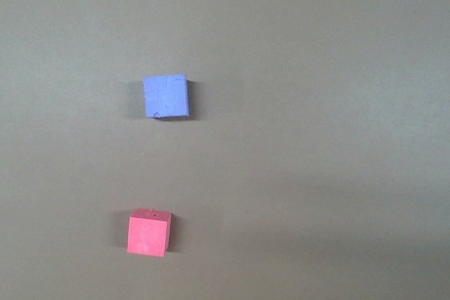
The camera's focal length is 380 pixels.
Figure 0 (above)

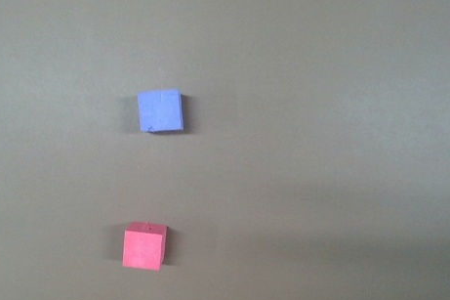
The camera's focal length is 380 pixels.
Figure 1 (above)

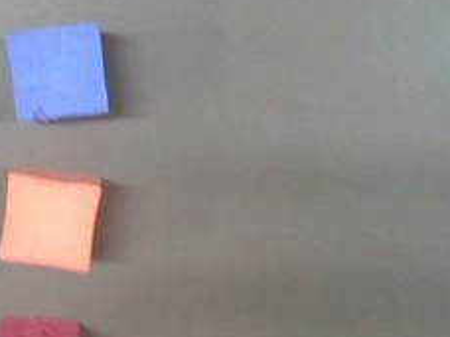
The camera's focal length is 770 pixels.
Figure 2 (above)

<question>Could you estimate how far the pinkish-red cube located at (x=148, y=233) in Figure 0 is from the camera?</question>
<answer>59.6cm.</answer>
